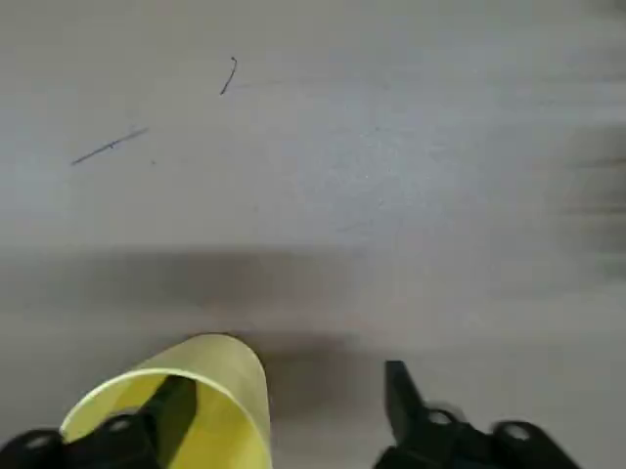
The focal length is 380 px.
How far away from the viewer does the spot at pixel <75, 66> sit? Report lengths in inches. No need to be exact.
8 inches
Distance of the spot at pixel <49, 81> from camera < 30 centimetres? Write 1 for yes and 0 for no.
1
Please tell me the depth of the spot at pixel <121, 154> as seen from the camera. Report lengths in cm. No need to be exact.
20 centimetres
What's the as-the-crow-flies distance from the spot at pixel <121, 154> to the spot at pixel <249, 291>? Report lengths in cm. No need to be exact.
10 centimetres
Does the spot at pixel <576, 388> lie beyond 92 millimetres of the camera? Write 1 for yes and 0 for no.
1
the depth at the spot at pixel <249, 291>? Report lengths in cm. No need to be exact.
21 centimetres
